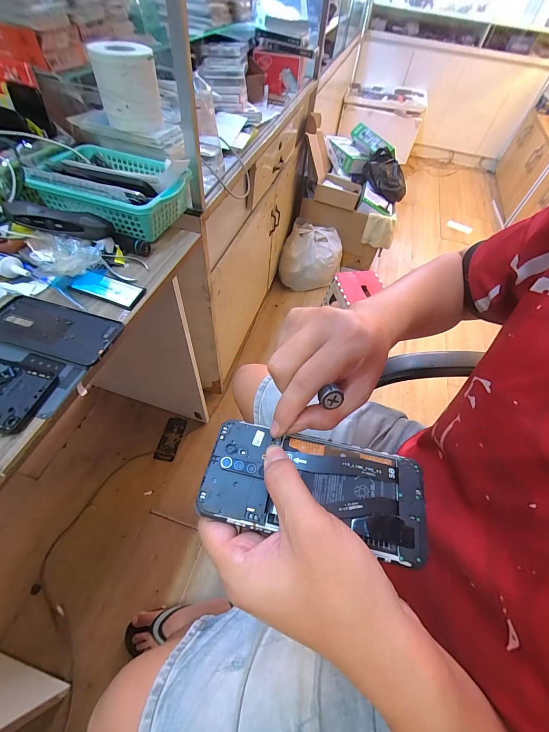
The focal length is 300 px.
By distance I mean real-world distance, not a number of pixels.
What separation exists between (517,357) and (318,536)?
0.677ft

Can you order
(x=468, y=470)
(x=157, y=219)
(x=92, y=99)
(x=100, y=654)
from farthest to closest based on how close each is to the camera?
(x=100, y=654) > (x=92, y=99) > (x=157, y=219) > (x=468, y=470)

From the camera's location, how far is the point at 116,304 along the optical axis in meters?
0.423

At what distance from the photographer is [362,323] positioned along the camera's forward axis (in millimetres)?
222

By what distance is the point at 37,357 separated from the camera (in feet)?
1.200

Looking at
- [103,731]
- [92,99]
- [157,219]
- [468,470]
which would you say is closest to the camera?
[468,470]

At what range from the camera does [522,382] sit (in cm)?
22.1

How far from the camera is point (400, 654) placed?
0.503 feet

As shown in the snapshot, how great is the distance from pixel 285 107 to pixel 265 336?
84.9 cm

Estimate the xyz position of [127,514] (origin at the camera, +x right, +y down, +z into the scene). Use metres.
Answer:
(-0.448, 0.453, 0.921)

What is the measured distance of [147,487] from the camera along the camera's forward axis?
97.7 centimetres

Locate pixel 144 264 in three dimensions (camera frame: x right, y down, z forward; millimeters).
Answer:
(-204, -160, 474)

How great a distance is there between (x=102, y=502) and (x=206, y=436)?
0.366 metres

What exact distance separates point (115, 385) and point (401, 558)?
1.131m

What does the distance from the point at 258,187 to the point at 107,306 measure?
0.723m

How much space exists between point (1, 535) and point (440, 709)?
1179 mm

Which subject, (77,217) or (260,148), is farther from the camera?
(260,148)

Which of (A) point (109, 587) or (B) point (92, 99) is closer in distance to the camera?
(B) point (92, 99)

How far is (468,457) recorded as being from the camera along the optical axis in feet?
0.829

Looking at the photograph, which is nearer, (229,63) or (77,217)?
(77,217)

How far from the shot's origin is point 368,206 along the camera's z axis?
1.432m

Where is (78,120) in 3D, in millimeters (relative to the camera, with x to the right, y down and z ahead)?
(-363, -455, 560)

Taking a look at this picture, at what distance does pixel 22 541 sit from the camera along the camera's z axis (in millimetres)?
871
